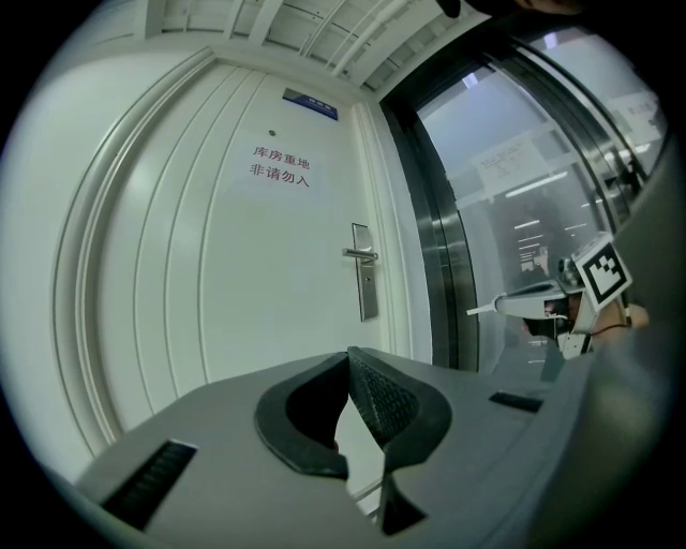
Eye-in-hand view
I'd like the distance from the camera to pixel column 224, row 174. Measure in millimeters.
Approximately 335 millimeters.
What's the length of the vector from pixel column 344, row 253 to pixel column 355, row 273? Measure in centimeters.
Approximately 11.1 centimeters.
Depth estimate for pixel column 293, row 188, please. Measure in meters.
Approximately 0.448 meters.
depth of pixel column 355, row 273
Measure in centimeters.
Approximately 52.2 centimeters.
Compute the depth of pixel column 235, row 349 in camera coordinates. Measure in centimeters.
Approximately 29.6 centimeters.
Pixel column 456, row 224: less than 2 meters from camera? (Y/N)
Y.
